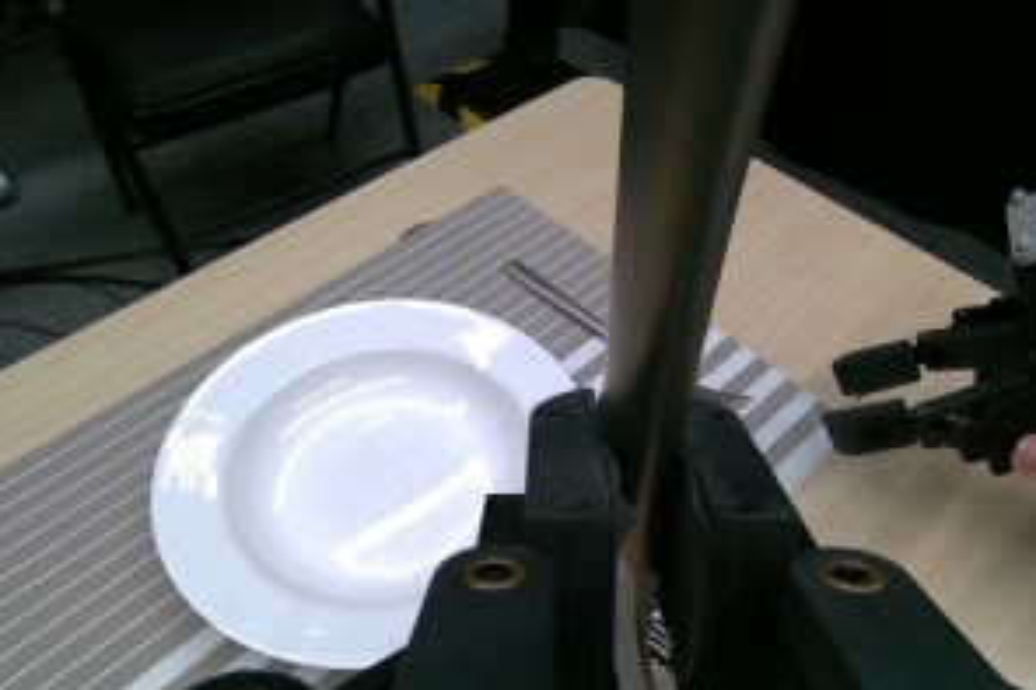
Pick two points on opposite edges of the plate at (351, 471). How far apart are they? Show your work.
Real size: about 20.6 cm
Edge pixels: (218, 625), (457, 306)
Apparent size = sqrt((457 - 218)^2 + (625 - 306)^2) = 399 px
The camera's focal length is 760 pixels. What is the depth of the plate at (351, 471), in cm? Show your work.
Depth = focal length * real size / apparent size = 760 * 20.6 / 399 = 39.2 cm
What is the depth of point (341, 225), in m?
0.523
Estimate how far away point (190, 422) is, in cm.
37.6
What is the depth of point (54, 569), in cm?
36.2
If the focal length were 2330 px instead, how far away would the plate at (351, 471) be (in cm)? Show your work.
Depth = focal length * real size / apparent size = 2330 * 20.6 / 399 = 120.3 cm
